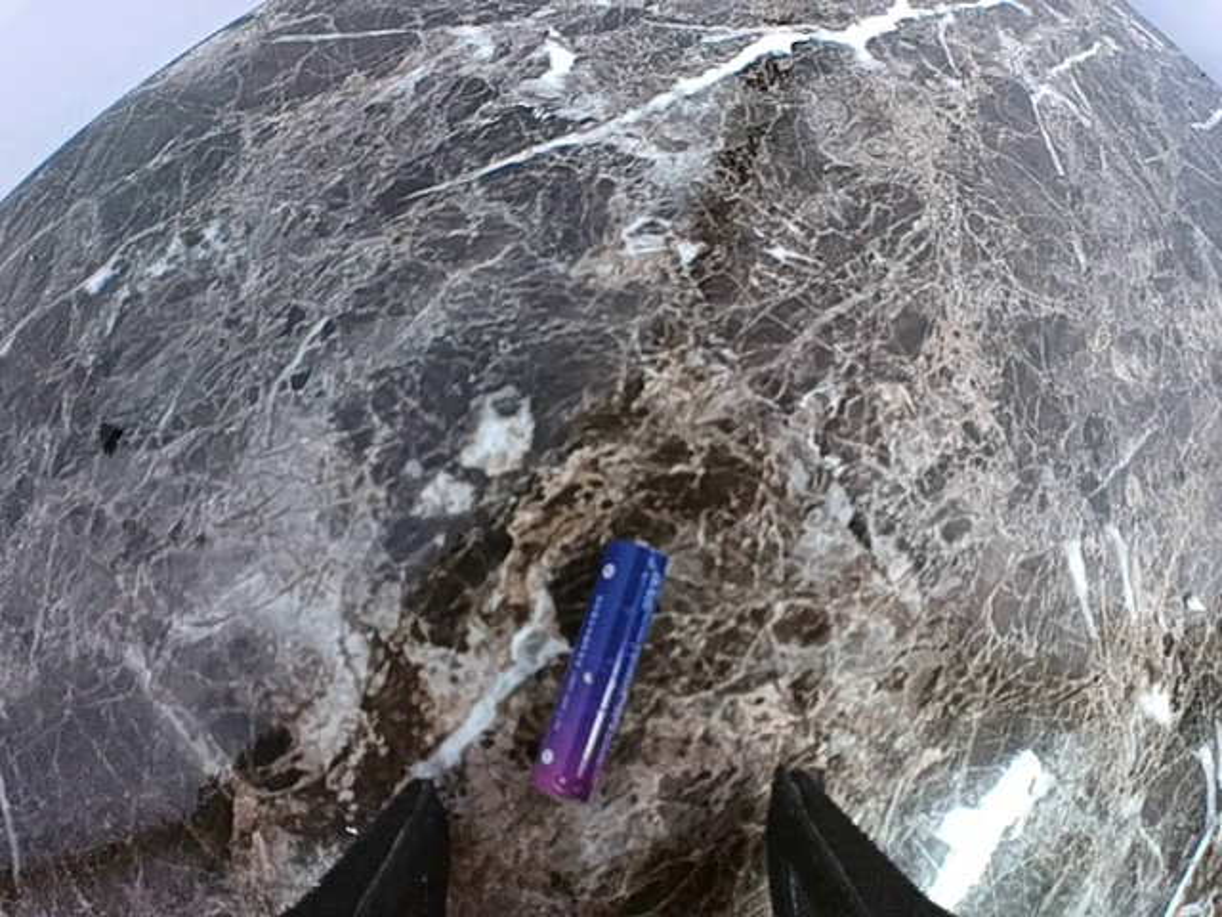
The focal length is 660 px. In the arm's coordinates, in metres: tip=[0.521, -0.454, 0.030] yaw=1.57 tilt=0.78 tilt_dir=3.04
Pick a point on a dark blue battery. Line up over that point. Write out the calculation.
Dark blue battery: at (604, 660)
Going straight down, the gripper lands at: (606, 801)
Offset right in the image: about 0.000 m
Offset up in the image: about 0.024 m
Image right, in the arm's axes = (cos(yaw), sin(yaw)) = (cos(1.57), sin(1.57)) = (0.001, 1.000)
Image up, in the arm's axes = (-sin(yaw), cos(yaw)) = (-1.000, 0.001)
Move = offset right * image right + offset up * image up = 0.000 * (0.001, 1.000) + 0.024 * (-1.000, 0.001) = (-0.024, 0.000) m
Target = tip + move = (0.521, -0.454) + (-0.024, 0.000) = (0.497, -0.454) m
Length of the move = sqrt((-0.024)^2 + 0.000^2) = 0.024 m
Lined up before moving (within 0.02 m)? 0.024 >= 0.02, so no
